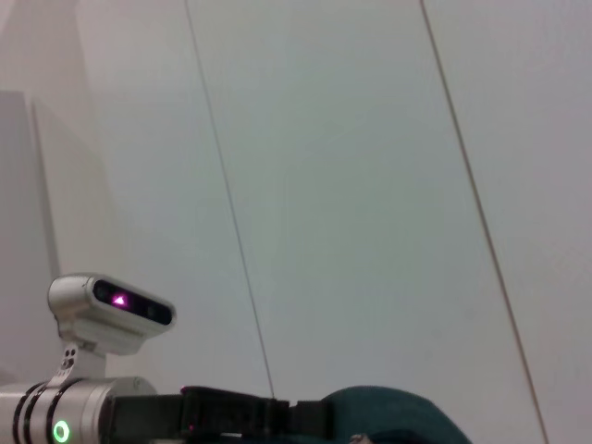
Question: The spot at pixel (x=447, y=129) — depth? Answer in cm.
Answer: 51.4

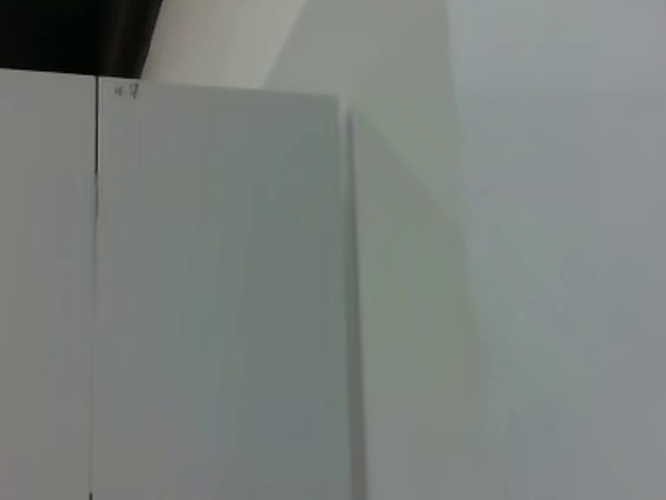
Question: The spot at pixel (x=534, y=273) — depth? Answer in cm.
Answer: 92.1

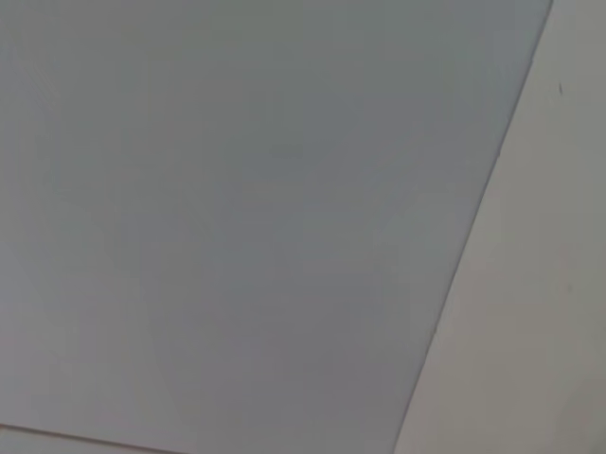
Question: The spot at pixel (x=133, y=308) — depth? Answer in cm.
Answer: 41.0

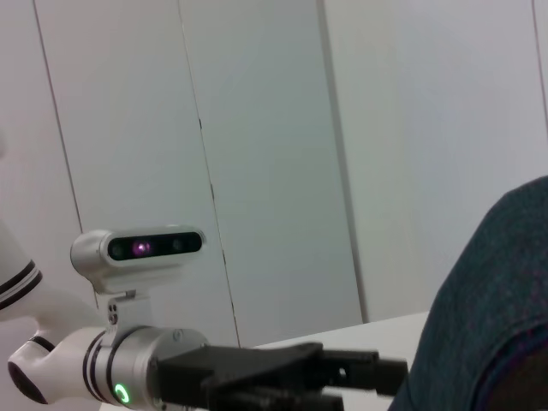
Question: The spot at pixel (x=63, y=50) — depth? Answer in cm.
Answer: 130.9

